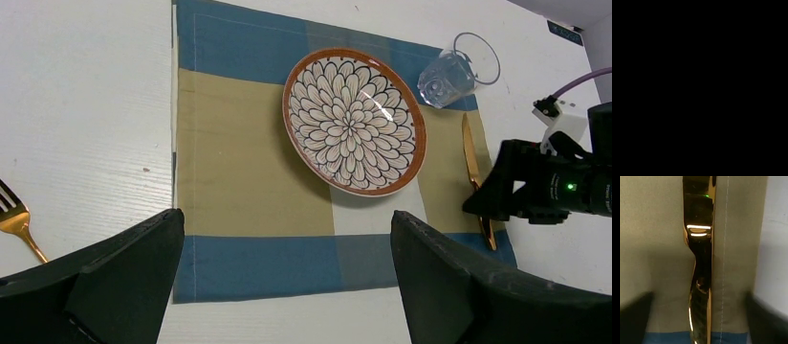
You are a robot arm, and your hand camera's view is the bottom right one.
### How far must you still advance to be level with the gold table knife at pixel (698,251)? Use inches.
The gold table knife at pixel (698,251) is 0.6in ahead.

